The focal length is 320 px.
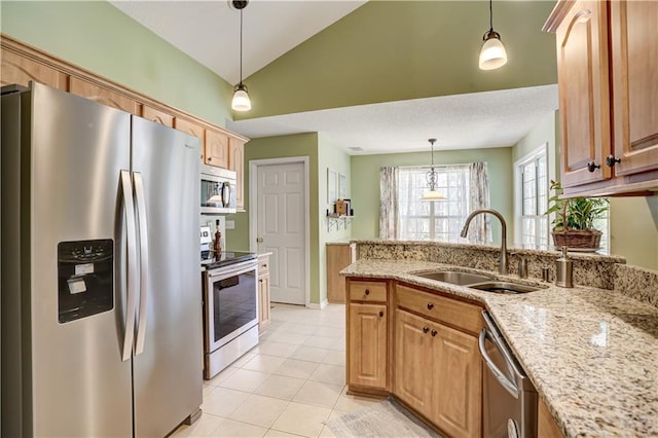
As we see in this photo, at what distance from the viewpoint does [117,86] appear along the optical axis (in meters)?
2.21

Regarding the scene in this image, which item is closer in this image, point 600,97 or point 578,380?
point 578,380

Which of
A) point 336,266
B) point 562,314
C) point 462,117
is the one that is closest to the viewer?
point 562,314

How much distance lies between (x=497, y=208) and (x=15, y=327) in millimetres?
6319

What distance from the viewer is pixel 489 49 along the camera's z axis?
206 cm

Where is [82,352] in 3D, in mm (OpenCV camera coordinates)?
(-1056, 571, 1370)

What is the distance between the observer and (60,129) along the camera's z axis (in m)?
1.28

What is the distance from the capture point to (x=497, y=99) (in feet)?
11.1

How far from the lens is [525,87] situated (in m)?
3.08

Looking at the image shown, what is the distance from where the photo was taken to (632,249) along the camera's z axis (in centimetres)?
169

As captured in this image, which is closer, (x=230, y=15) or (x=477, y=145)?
(x=230, y=15)

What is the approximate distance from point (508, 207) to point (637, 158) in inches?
213

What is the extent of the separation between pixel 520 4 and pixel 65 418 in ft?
14.5

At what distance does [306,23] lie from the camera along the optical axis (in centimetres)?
350

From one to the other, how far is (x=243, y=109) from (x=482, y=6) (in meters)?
2.53

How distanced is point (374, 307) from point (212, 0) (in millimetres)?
2937

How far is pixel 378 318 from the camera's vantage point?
2.18 metres

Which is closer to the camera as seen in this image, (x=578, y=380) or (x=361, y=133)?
(x=578, y=380)

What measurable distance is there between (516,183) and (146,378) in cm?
587

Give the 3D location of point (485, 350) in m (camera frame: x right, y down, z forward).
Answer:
(0.66, 0.55, 1.34)

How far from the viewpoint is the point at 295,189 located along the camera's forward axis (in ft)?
15.4

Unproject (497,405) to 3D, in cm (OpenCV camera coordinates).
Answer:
(67, 74, 127)

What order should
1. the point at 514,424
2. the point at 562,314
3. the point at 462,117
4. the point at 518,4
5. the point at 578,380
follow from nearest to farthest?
1. the point at 578,380
2. the point at 514,424
3. the point at 562,314
4. the point at 518,4
5. the point at 462,117
